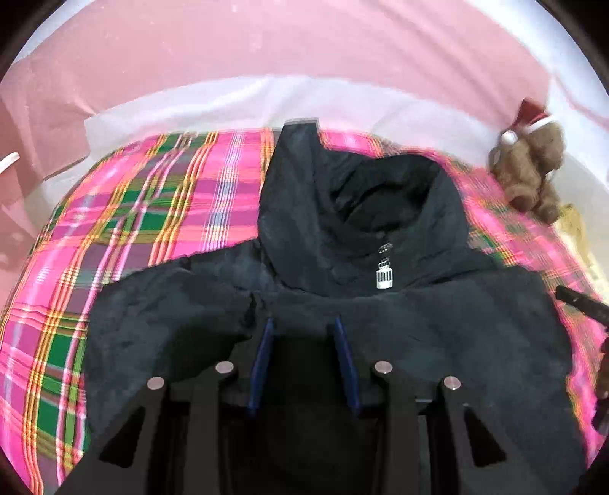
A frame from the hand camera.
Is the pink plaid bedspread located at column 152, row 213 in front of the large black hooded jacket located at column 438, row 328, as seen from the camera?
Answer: No.
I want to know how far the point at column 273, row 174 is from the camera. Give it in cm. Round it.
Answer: Its depth is about 24 centimeters.
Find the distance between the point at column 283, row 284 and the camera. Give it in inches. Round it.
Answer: I'd say 7 inches.
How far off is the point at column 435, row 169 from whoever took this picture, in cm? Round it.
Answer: Somewhere near 26 centimeters.
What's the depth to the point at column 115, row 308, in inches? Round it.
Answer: 5 inches from the camera.
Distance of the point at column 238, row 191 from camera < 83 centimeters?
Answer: Yes.
